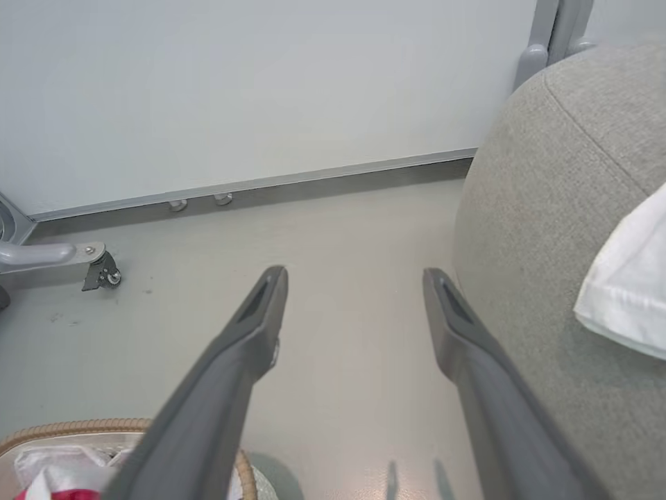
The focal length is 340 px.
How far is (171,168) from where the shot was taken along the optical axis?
614 mm

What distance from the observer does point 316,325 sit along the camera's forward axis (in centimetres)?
51.3

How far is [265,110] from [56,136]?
0.353 m

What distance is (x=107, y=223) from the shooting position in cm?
76.2

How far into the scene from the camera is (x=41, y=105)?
51.9 centimetres

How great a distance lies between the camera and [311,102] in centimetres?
52.6

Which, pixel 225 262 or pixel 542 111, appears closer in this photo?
pixel 542 111

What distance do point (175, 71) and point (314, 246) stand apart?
0.340 metres

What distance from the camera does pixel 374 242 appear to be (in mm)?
593

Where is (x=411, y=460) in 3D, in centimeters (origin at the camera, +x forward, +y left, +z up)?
(38.2, -8.9, -23.8)

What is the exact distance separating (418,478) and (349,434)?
8.9 cm

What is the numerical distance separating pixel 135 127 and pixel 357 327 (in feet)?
1.556

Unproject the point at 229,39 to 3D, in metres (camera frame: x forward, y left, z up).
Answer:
(0.457, 0.139, 0.284)

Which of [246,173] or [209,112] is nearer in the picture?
[209,112]

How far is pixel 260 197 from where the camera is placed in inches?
28.61

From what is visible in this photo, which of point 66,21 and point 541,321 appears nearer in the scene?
point 541,321

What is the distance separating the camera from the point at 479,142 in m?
0.584

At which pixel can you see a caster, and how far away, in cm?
(101,267), 59.5 cm
